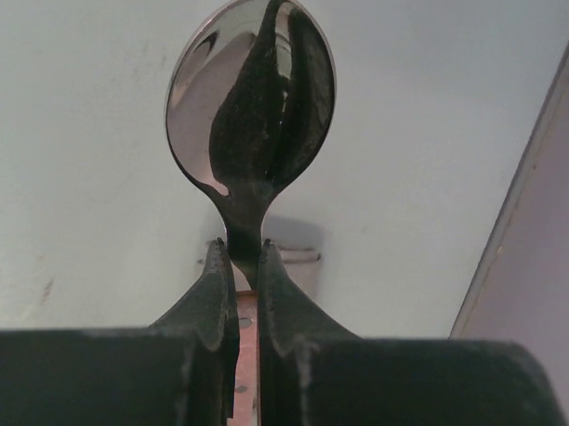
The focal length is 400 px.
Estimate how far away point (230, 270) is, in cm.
11.2
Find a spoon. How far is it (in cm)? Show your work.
Pixel: (250, 94)
Edge pixels: (167, 94), (311, 161)
Size in the image = √((311 − 167)² + (161 − 94)²) = 159 px
True size ≈ 4.6 cm
Distance = focal length × true size / size in the image = 400 × 4.6 / 159 = 11.6 cm
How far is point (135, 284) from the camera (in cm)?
29.5
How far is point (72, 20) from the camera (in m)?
0.260
